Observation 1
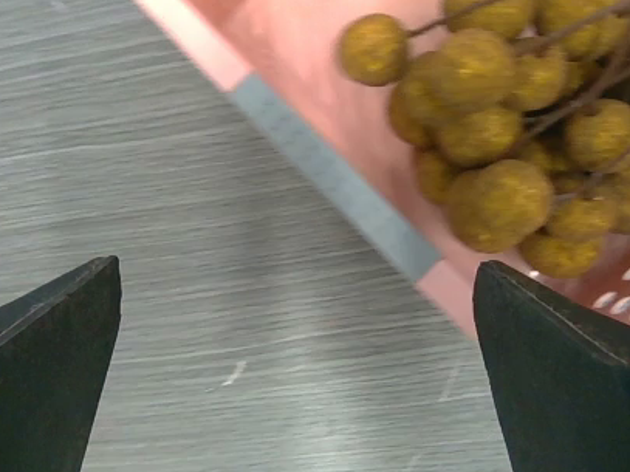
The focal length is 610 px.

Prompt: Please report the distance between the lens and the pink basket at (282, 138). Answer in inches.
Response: 7.1

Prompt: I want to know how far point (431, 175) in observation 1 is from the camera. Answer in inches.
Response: 8.2

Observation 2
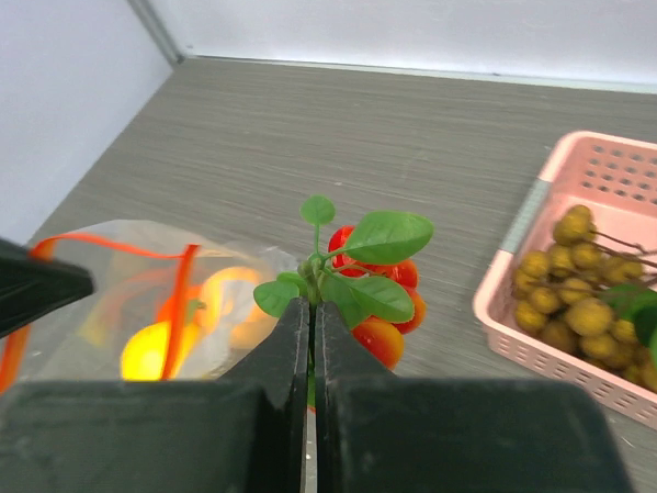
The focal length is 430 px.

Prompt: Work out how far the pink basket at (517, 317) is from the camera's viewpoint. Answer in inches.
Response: 14.0

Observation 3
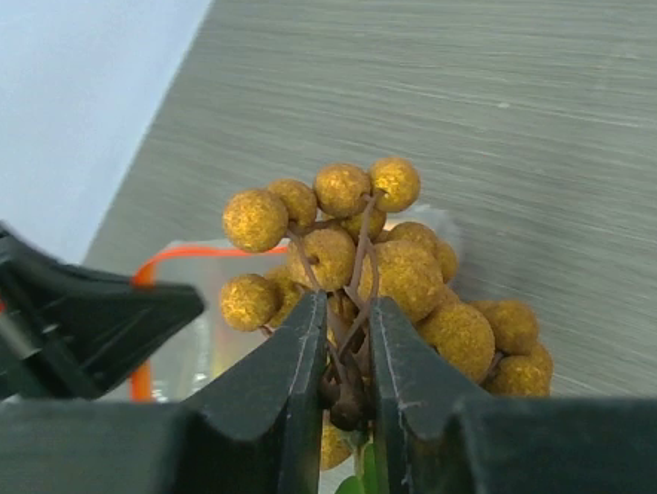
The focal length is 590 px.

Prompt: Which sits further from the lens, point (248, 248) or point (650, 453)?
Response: point (248, 248)

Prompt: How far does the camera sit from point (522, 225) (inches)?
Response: 18.9

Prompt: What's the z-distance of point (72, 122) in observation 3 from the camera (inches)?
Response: 29.9

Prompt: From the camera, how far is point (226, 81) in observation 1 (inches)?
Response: 7.2

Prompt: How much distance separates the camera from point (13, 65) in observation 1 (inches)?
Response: 11.0

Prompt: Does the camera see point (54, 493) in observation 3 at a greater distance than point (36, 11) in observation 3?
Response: no

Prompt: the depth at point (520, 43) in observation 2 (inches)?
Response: 21.6

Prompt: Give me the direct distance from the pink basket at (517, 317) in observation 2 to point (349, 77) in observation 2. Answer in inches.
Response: 18.2

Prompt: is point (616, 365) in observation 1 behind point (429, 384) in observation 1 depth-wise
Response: no

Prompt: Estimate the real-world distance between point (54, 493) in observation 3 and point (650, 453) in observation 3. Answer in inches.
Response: 1.3

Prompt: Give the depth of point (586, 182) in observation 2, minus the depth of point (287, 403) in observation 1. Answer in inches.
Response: 6.5

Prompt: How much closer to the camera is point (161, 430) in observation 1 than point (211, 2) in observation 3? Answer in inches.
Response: 21.1

